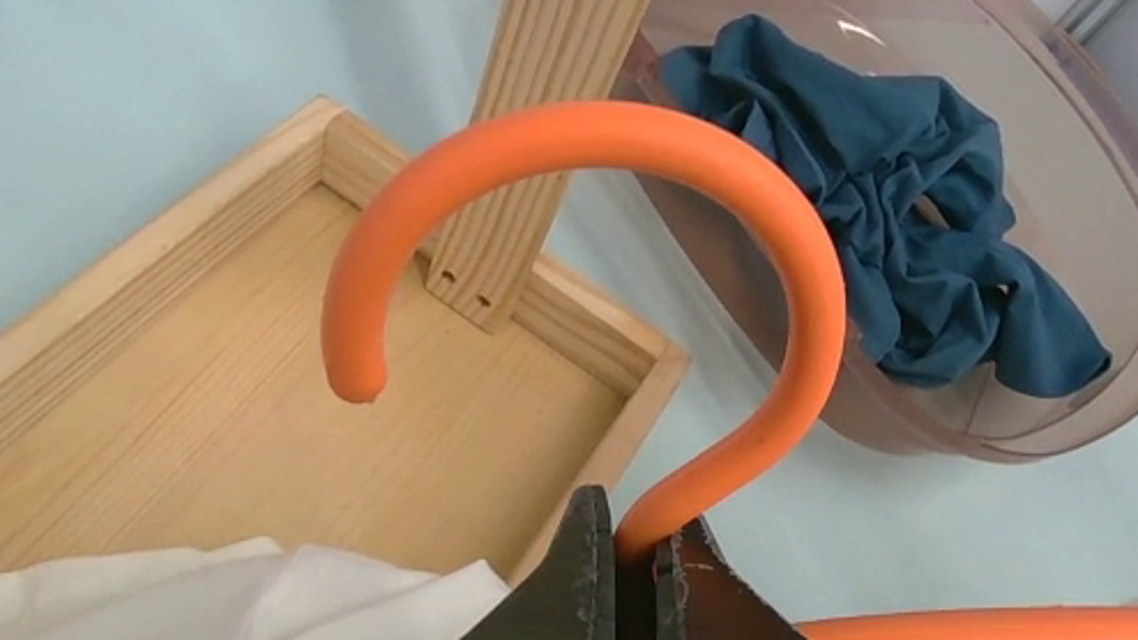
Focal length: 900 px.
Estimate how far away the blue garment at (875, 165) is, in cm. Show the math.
Real size ~ 29.3 cm
Opposite edges: (767, 22), (1051, 396)
Size in the image = sqrt((1051 - 767)**2 + (396 - 22)**2) = 470 px
Depth = focal length * real size / size in the image = 900 * 29.3 / 470 = 56.1 cm
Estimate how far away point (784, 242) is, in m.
0.10
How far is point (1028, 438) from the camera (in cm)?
47.6
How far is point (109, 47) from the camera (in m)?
0.49
